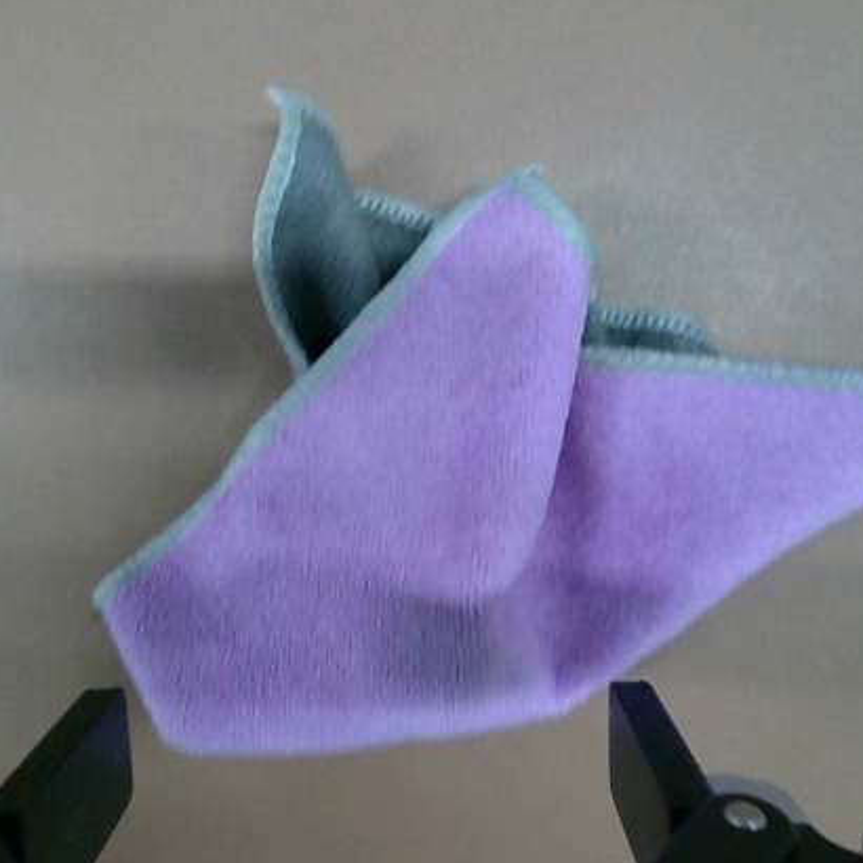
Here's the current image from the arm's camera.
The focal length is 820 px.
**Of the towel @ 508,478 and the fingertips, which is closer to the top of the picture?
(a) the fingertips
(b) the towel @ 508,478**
b

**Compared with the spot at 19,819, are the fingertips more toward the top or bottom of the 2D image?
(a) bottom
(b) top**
b

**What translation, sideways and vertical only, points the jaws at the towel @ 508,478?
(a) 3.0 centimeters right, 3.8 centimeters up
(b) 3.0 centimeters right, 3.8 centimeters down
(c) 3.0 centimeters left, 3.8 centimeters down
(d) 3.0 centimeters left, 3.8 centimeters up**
a

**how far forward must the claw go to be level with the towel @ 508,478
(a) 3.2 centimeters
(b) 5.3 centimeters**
a

